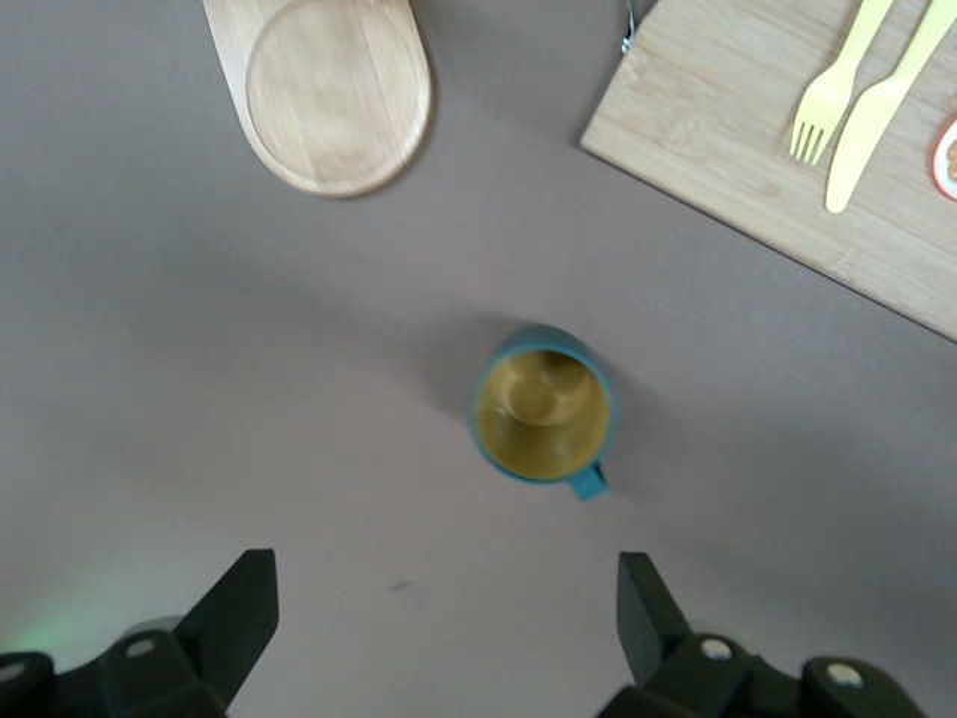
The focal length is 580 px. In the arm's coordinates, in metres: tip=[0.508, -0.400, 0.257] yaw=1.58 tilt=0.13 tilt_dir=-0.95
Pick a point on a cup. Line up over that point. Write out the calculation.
Cup: at (543, 403)
Spot straight below the gripper: (509, 390)
Gap right in the picture ≈ 0.025 m
Gap up in the picture ≈ -0.009 m
Picture right, in the arm's axes = (cos(yaw), sin(yaw)) = (cos(1.58), sin(1.58)) = (-0.009, 1.000)
Picture up, in the arm's axes = (-sin(yaw), cos(yaw)) = (-1.000, -0.009)
Move = gap right × picture right + gap up × picture up = 0.025 × (-0.009, 1.000) + (-0.009) × (-1.000, -0.009) = (0.009, 0.025) m
Goal = tip + move = (0.508, -0.400) + (0.009, 0.025) = (0.517, -0.375) m
Length of the move = √(0.009² + 0.025²) = 0.027 m
Lined up to begin with (within 0.02 m)? 0.027 ≥ 0.02, so no
